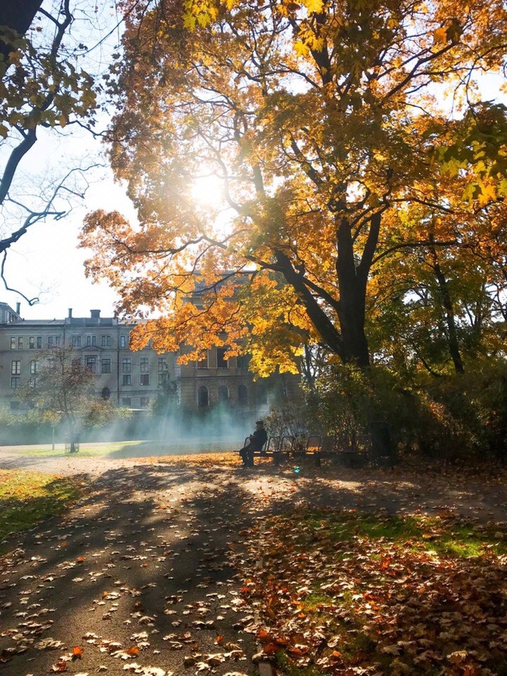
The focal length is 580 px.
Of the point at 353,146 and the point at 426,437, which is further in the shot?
the point at 426,437

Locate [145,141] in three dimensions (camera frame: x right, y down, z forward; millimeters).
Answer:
(-3142, -5735, 16953)

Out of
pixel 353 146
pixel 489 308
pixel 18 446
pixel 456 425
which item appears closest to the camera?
pixel 353 146

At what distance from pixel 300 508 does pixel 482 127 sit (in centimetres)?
726

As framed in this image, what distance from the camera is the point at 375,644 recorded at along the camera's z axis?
4.43 metres

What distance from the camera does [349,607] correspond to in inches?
205

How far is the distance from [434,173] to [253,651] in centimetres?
1325

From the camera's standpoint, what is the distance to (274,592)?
19.7ft

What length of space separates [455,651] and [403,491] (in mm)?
7273

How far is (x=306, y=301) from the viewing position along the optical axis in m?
19.1

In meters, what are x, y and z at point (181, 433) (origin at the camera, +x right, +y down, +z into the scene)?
(-6.52, 8.65, 52.47)

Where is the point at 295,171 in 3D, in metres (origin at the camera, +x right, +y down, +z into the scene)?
(1.18, -4.65, 16.20)

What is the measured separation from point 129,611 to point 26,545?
3843 mm

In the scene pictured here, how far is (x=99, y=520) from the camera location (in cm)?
1021

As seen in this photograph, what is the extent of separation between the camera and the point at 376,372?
662 inches

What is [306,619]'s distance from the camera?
512 cm

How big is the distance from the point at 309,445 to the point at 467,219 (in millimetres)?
8685

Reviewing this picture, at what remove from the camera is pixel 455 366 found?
26.1m

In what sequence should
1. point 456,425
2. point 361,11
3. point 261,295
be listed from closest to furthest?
point 361,11
point 456,425
point 261,295

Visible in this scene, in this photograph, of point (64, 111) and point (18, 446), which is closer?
point (64, 111)

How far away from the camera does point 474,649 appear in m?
4.10

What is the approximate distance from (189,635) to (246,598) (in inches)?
40.8

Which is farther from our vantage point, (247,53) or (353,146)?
(247,53)
